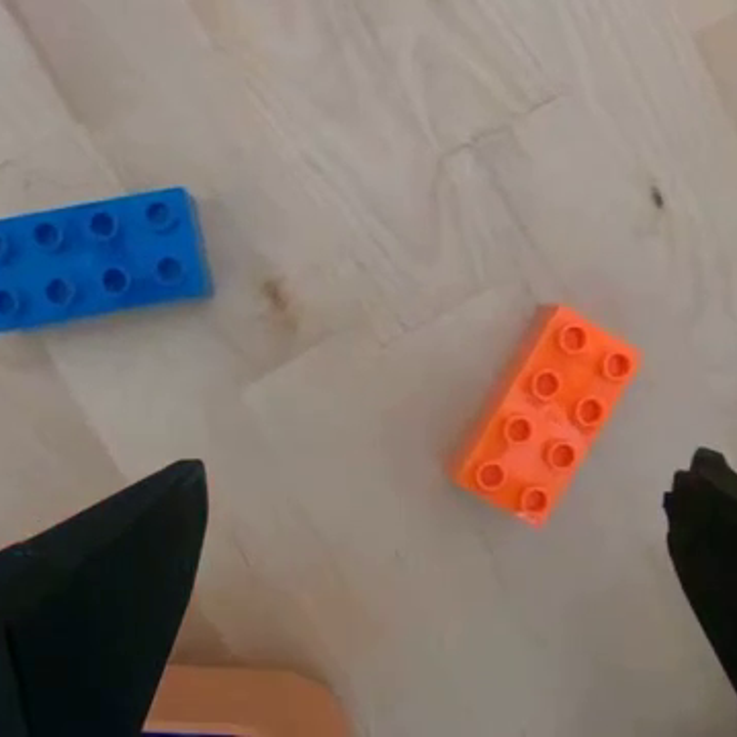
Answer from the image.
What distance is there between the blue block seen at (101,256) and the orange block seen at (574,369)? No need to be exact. Best guess: 6 in.
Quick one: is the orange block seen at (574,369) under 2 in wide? yes
